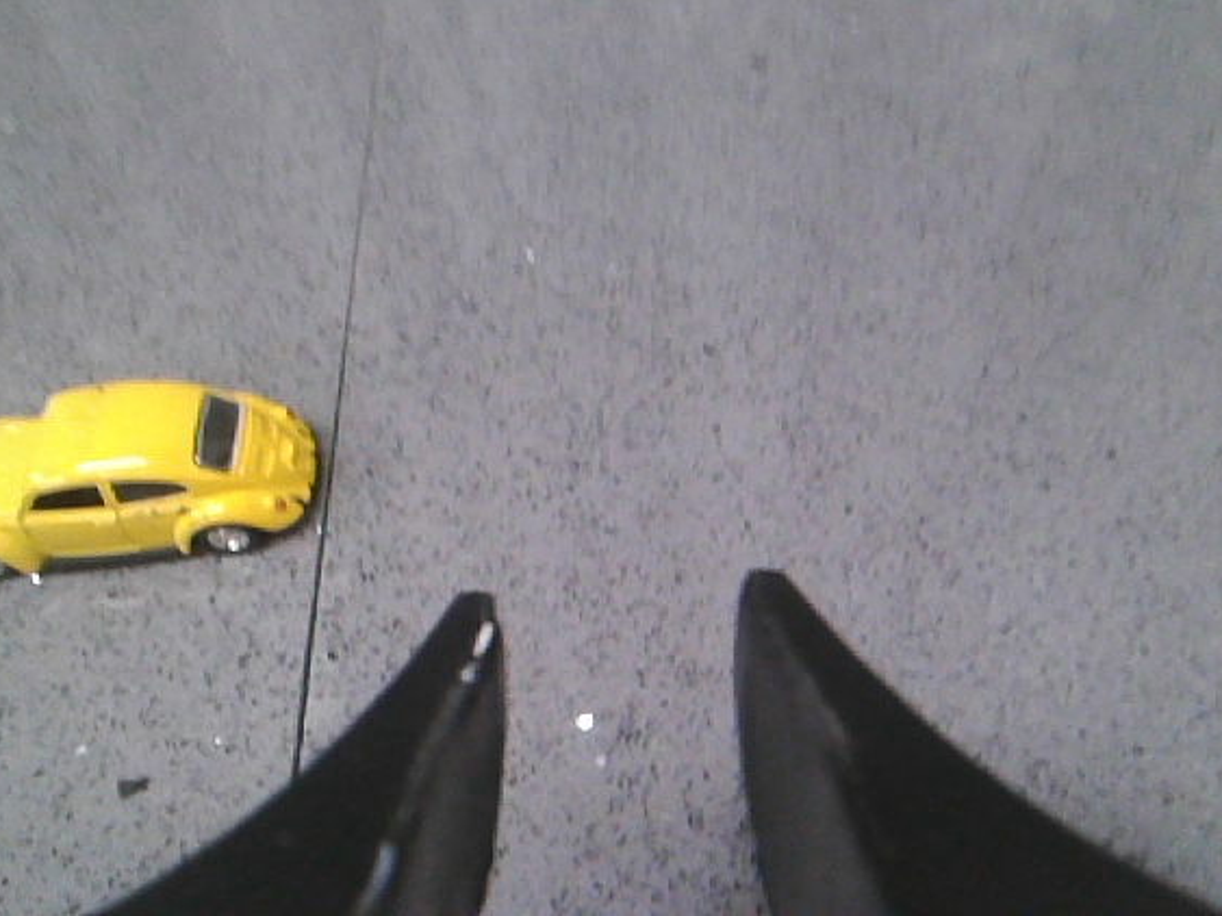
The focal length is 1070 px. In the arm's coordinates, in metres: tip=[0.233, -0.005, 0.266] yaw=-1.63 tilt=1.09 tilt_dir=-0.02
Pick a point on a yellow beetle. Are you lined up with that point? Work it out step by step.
Yellow beetle: pixel (122, 480)
Going straight down, the gripper lands: below the picture
Offset right in the picture ~ -0.146 m
Offset up in the picture ~ 0.119 m
Picture right, in the arm's axes = (cos(yaw), sin(yaw)) = (cos(-1.63), sin(-1.63)) = (-0.059, -0.998)
Picture up, in the arm's axes = (-sin(yaw), cos(yaw)) = (0.998, -0.059)
Move = offset right * picture right + offset up * picture up = -0.146 * (-0.059, -0.998) + 0.119 * (0.998, -0.059) = (0.127, 0.139) m
Goal = tip + move = (0.233, -0.005) + (0.127, 0.139) = (0.360, 0.134) m
Distance to move = sqrt(0.127**2 + 0.139**2) = 0.188 m
Lined up (within 0.02 m)? 0.188 >= 0.02, so no
